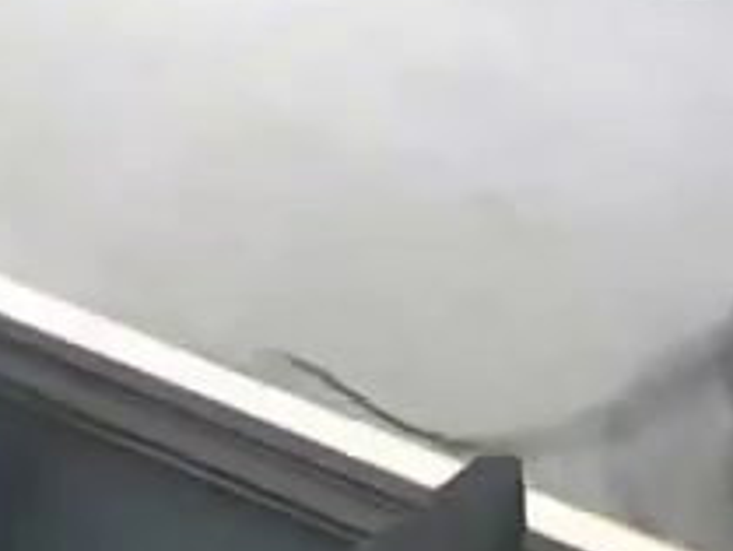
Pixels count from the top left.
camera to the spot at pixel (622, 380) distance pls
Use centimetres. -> 120.7 centimetres
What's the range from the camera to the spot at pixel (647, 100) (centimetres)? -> 136.5 centimetres
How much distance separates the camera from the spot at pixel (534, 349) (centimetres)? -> 125.0 centimetres
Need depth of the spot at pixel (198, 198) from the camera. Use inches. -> 55.9 inches
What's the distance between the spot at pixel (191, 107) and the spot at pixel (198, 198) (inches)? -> 5.3 inches
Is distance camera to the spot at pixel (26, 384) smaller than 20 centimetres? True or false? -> False
